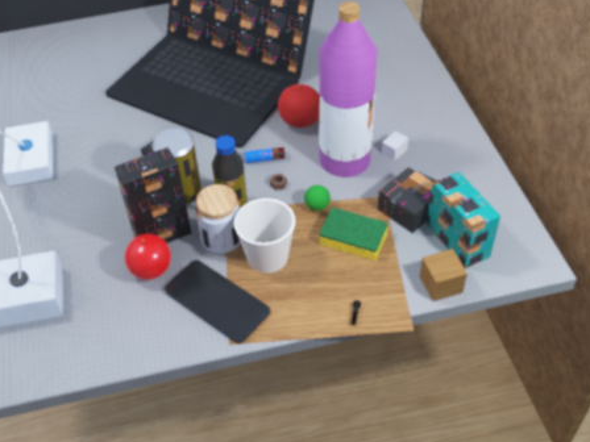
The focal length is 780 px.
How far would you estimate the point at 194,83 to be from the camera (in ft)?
4.862

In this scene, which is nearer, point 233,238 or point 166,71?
point 233,238

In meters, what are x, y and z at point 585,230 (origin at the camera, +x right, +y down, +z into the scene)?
(0.502, 0.017, 1.370)

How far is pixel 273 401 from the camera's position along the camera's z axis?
1781mm

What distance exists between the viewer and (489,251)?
3.920 ft

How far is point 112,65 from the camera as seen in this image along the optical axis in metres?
1.548

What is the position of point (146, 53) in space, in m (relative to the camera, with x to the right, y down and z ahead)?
(-0.299, -0.339, 1.550)

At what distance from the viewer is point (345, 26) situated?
1.127m

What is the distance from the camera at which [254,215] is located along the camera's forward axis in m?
1.196

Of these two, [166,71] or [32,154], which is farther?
[166,71]

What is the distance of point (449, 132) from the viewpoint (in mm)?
1392

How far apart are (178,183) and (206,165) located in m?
0.201

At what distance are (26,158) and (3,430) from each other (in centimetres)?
74.3

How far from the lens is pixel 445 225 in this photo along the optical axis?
1196 millimetres

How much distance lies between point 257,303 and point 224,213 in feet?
0.464

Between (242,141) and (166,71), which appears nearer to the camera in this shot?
(242,141)

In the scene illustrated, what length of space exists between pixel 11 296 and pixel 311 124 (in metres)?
0.590
